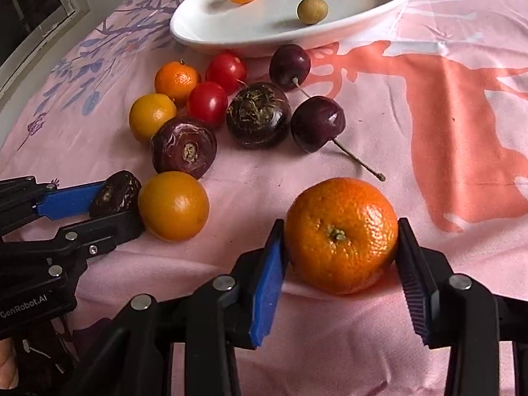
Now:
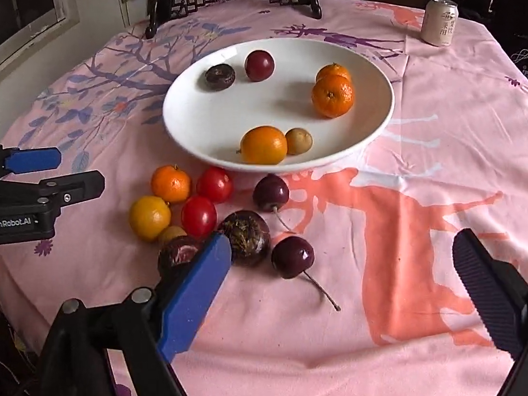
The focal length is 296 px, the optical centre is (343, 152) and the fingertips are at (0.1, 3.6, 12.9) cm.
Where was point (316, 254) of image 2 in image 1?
[349, 121]
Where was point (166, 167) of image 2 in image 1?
[170, 63]
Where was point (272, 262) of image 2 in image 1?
[293, 135]
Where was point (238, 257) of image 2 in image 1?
[250, 134]
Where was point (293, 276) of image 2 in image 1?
[320, 147]
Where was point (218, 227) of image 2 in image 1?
[228, 109]
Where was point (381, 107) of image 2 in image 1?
out of view
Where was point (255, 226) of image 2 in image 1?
[270, 94]
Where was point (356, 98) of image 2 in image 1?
out of view
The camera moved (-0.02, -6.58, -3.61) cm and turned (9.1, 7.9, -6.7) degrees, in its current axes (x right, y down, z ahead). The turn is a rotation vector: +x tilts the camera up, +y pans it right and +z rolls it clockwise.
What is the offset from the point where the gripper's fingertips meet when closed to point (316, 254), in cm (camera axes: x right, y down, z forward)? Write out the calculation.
Same point in image 1: (349, 121)
Lens distortion: small
Corrected for the turn = (349, 121) rotated by (-9.1, -7.9, 6.7) degrees = (309, 167)
Shift in y = 167 - 254 = -87 px
Pixels from centre = 167 - 152 = 15 px
Depth = (focal length * move down - pixels from centre * move ahead) / shift = (296 * (-6.58) - 15 * (-3.61)) / (-87) = (-1947.68 - (-54.15)) / (-87) = -1893.53 / (-87) = 21.8 cm
Right of the camera ~ -2.1 cm
Down from the camera ~ 7.9 cm
From the fingertips = (right, down, depth) - fingertips = (-2.1, 7.9, 21.8) - (0.1, 3.6, 12.9) = (-2.2, 4.3, 8.9) cm
If I closed now, would that point be between the fingertips? no
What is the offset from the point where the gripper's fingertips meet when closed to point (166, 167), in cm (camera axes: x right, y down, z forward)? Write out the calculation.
Same point in image 1: (170, 63)
Lens distortion: too large to triangulate
Depth ~ 21.3 cm
Right of the camera ~ -14.7 cm
Down from the camera ~ 1.3 cm
From the fingertips = (right, down, depth) - fingertips = (-14.7, 1.3, 21.3) - (0.1, 3.6, 12.9) = (-14.8, -2.3, 8.4) cm
If I closed now, would that point be between the fingertips? no
